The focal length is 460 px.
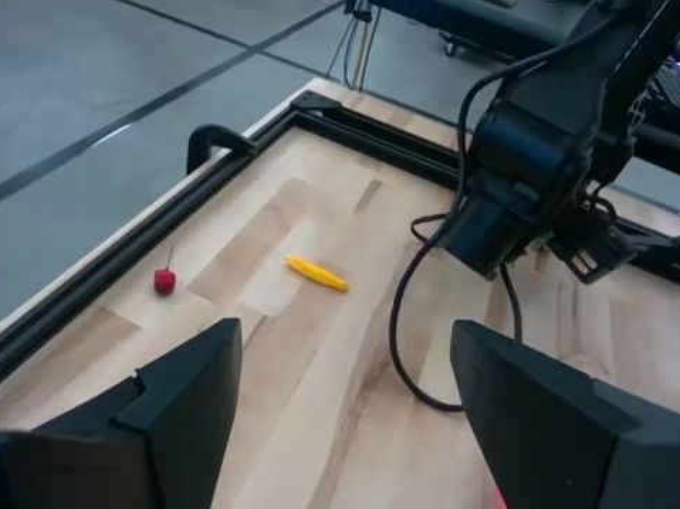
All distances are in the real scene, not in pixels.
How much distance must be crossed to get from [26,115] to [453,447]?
2.253m

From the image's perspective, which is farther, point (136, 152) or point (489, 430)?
point (136, 152)

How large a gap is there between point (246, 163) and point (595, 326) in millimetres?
432

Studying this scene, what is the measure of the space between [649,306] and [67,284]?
611 millimetres

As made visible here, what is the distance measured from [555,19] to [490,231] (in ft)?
2.175

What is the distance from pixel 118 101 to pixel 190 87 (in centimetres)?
40.6

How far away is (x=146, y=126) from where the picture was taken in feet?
6.707

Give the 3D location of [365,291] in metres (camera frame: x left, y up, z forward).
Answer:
(-0.024, -0.037, 0.459)

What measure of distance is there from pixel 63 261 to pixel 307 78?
189.3cm

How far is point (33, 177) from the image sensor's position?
1644 mm

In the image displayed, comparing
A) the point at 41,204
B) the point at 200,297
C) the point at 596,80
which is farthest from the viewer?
the point at 41,204

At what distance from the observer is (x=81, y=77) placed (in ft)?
7.277

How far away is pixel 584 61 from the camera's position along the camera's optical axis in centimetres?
32.8

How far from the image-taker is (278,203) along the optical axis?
52.4 cm

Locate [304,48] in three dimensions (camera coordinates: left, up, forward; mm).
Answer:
(244, 1389, 3094)

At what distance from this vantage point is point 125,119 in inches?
80.45

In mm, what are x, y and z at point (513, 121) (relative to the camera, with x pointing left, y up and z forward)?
(-124, 96, 341)

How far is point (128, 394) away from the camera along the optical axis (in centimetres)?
6.5

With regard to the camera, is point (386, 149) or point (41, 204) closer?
point (386, 149)

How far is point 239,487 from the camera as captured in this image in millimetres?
299

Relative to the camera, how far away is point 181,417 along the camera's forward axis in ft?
0.216

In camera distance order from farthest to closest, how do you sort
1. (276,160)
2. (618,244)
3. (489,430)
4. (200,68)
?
(200,68) → (276,160) → (618,244) → (489,430)

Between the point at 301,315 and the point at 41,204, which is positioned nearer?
the point at 301,315
